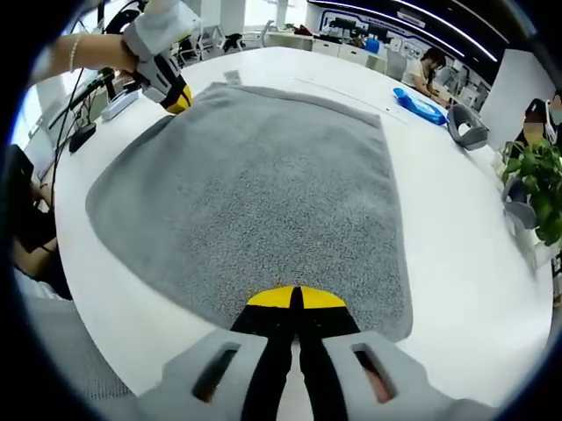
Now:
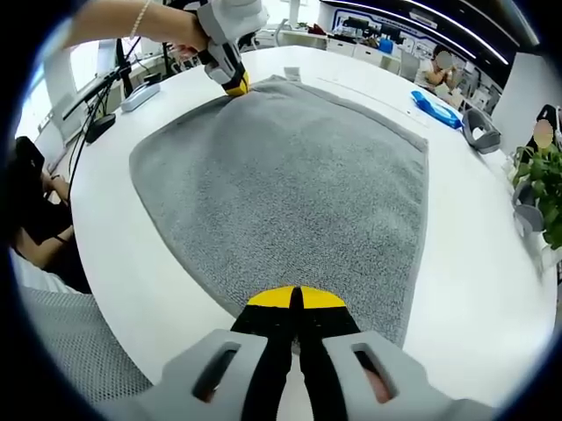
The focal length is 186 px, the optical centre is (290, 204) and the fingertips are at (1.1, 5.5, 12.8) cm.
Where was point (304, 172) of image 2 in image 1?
[269, 174]
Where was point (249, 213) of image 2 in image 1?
[226, 229]
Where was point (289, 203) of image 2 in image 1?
[263, 209]
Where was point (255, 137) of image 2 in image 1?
[214, 147]
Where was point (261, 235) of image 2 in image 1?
[244, 249]
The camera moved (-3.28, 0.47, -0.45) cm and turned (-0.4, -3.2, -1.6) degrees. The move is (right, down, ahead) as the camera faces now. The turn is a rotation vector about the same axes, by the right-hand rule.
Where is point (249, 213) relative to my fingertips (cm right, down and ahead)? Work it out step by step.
In image 1: (226, 229)
Lens distortion: too large to triangulate
Depth by eye ≈ 15.3 cm
Right of the camera = (x - centre x) * depth / focal length = (249 - 290) * 15.3 / 186 = -3.4 cm
Down from the camera = (y - centre y) * depth / focal length = (213 - 204) * 15.3 / 186 = 0.7 cm
From the fingertips = (right, down, depth) - fingertips = (-3.4, 0.7, 15.3) - (1.1, 5.5, 12.8) = (-4.5, -4.8, 2.5) cm
Between the fingers? no
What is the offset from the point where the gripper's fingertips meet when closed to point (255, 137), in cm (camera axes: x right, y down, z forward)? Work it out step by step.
In image 1: (214, 147)
Lens distortion: too large to triangulate
Depth by eye ≈ 21.2 cm
Right of the camera ≈ -4.3 cm
Down from the camera ≈ -8.2 cm
From the fingertips = (right, down, depth) - fingertips = (-4.3, -8.2, 21.2) - (1.1, 5.5, 12.8) = (-5.4, -13.7, 8.4) cm
Between the fingers? no
